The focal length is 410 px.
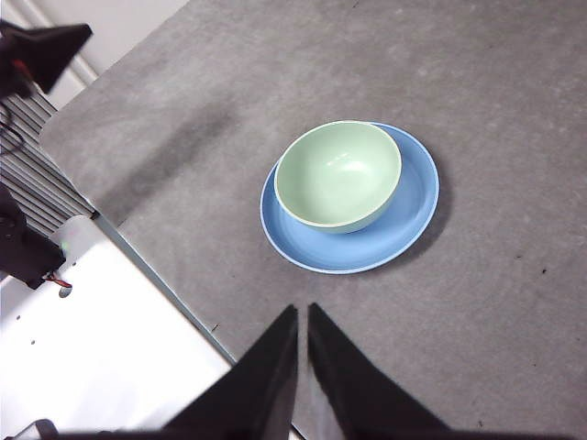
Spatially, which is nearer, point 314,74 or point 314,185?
point 314,185

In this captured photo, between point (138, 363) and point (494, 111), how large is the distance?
492 millimetres

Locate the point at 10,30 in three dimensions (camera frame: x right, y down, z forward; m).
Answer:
(-0.272, -0.177, 0.386)

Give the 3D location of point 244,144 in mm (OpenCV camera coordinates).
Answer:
(-78, -103, 573)

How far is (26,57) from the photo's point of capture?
1.310ft

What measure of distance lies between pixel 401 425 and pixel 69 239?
2.003 ft

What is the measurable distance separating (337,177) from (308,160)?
0.039 meters

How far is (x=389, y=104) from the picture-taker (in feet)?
1.749

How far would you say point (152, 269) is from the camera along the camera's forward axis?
1.673 feet

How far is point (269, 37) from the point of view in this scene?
0.678 m

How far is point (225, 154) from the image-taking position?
1.883ft

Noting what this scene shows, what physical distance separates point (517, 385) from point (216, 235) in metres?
0.348

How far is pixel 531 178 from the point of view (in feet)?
1.400

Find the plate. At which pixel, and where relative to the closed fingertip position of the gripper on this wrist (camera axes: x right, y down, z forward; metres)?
(415, 206), offset (0.122, -0.042, 0.318)

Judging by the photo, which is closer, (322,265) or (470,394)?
(470,394)

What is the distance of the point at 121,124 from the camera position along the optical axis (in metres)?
0.672

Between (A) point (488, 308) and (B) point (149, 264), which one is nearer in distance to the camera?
(A) point (488, 308)

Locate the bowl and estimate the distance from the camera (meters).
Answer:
[337,175], 0.485 meters

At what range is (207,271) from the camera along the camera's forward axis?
486 mm
